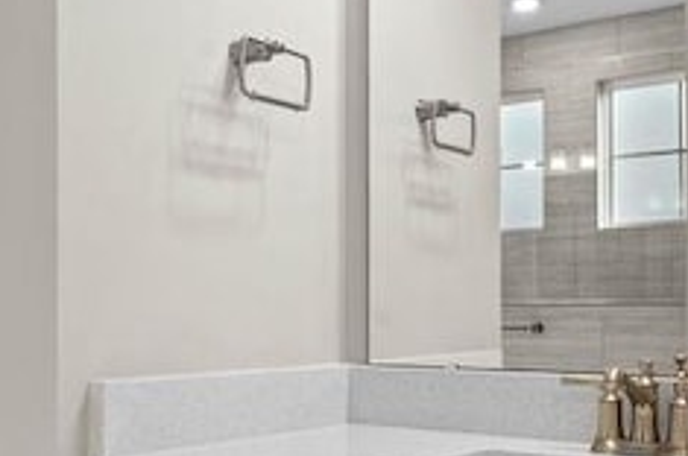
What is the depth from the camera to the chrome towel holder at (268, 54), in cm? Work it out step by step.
Opposite edges: (228, 74), (314, 74)
Real size across the view ≈ 13.7 cm
Apparent size = 314 - 228 = 86 px
Focal length ≈ 1070 px
Depth = focal length * real size / apparent size = 1070 * 13.7 / 86 = 170.5 cm
